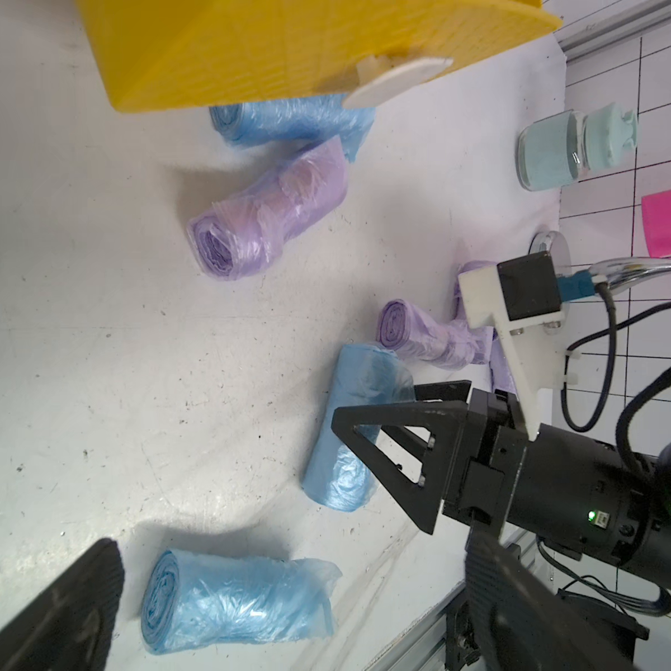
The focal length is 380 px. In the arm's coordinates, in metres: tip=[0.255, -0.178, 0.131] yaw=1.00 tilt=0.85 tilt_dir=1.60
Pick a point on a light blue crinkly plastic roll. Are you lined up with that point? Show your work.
Light blue crinkly plastic roll: at (249, 124)
Going straight down, the gripper lands at: (119, 445)
Error right in the image ~ 0.058 m
Error up in the image ~ 0.149 m
Image right, in the arm's axes = (cos(yaw), sin(yaw)) = (cos(1.00), sin(1.00)) = (0.540, 0.841)
Image up, in the arm's axes = (-sin(yaw), cos(yaw)) = (-0.841, 0.540)
Move = error right * image right + error up * image up = 0.058 * (0.540, 0.841) + 0.149 * (-0.841, 0.540) = (-0.094, 0.129) m
Goal = tip + move = (0.255, -0.178) + (-0.094, 0.129) = (0.161, -0.049) m
Distance to move = sqrt((-0.094)**2 + 0.129**2) = 0.160 m
Lined up (within 0.02 m)? 0.160 >= 0.02, so no
